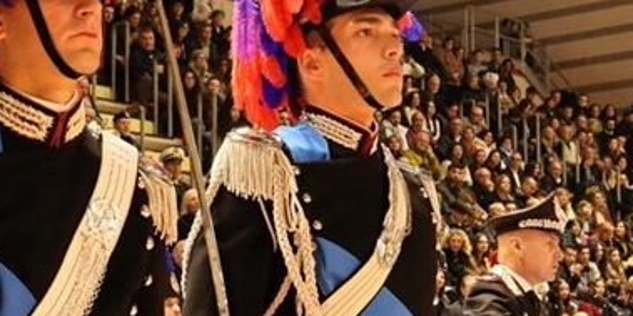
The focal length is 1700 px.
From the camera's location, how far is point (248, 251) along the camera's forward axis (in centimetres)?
329

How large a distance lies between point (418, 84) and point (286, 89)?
15.3m

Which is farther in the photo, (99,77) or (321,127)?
(99,77)

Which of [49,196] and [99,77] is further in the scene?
[99,77]

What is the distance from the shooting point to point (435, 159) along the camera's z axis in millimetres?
16612

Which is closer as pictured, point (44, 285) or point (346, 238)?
point (44, 285)

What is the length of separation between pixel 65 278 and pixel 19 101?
0.95ft

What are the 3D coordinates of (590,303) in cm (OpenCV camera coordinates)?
(239, 127, 1512)

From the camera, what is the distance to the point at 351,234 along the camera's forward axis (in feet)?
11.0

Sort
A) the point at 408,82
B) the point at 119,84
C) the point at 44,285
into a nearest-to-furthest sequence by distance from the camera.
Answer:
the point at 44,285 → the point at 119,84 → the point at 408,82

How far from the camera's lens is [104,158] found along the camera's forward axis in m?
2.68

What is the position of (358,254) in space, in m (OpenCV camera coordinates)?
(0.08, 0.19, 3.35)

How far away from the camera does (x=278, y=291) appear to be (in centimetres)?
332

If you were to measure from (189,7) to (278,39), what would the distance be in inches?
539

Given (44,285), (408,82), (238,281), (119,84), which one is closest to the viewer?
(44,285)

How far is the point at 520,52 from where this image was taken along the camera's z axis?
24.5m

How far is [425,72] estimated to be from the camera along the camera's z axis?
19281 mm

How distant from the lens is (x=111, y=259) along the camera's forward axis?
2617 millimetres

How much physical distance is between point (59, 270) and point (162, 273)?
9.7 inches

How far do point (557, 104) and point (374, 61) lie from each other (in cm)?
1892

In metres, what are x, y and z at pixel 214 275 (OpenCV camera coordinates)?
(-0.17, 0.20, 2.92)

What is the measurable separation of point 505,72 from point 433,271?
18.3 meters

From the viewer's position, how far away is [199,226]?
3209 millimetres
